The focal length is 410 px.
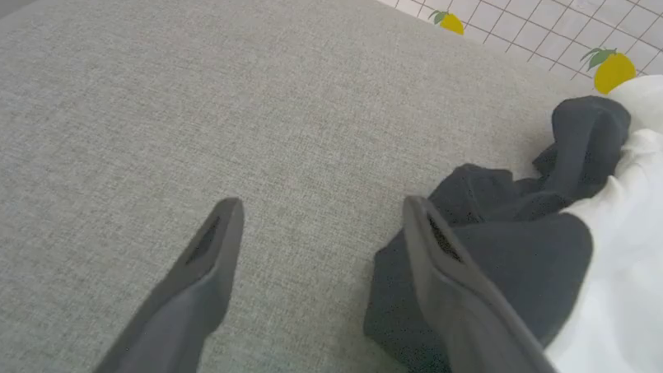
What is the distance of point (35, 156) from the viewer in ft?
0.566

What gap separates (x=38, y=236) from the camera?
0.494 ft

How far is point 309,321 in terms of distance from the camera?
6.18 inches

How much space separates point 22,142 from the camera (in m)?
0.175

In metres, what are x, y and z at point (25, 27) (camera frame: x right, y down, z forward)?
(-0.182, -0.095, 0.224)

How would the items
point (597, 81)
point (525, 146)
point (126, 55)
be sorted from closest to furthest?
point (126, 55) → point (525, 146) → point (597, 81)

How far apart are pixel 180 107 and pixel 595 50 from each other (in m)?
0.880

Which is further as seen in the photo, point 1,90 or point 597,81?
point 597,81

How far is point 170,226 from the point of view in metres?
0.168

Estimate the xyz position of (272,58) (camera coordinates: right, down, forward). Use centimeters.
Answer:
(-3.9, -8.5, 26.4)

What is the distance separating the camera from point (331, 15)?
0.328m

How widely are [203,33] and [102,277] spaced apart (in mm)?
179

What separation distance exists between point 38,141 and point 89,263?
0.236ft

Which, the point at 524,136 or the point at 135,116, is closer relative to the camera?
the point at 135,116

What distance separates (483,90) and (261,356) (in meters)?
0.250

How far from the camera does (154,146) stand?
193 millimetres

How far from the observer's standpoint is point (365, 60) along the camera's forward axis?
289 mm

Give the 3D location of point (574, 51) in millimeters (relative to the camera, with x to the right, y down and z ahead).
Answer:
(484, -271, 826)

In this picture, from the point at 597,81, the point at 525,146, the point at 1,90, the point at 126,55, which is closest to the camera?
the point at 1,90

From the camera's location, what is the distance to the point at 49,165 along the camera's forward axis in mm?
172

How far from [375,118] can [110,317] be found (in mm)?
173

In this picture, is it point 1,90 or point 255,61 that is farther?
point 255,61

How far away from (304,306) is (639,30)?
911 mm
